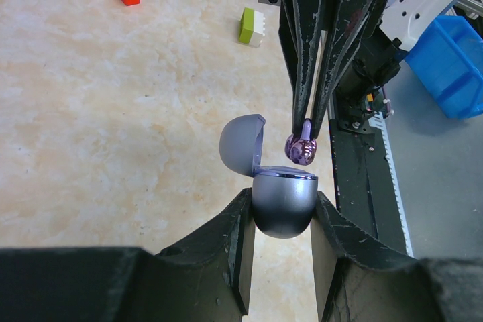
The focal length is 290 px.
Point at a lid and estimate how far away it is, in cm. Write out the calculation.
Position in the image: (237, 144)
Opposite edges: (237, 173), (244, 115)
Apparent span = √((244 - 237)² + (173 - 115)²) = 58 px
Real span ≈ 2.5 cm
Distance = focal length × real span / apparent span = 290 × 2.5 / 58 = 12.5 cm
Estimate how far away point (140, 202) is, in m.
0.345
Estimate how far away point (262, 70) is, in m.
0.534
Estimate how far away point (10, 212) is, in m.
0.292
